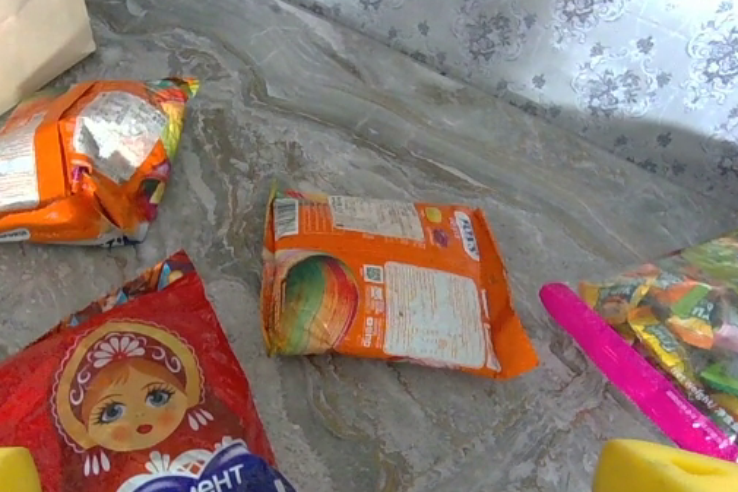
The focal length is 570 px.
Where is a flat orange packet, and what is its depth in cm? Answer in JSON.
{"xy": [376, 300], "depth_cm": 32.5}
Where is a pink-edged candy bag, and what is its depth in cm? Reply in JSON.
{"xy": [697, 329], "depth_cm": 33.6}
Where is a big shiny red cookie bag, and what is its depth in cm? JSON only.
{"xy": [135, 460], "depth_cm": 23.7}
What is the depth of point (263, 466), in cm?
24.6
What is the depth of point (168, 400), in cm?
26.1
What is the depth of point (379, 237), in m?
0.354
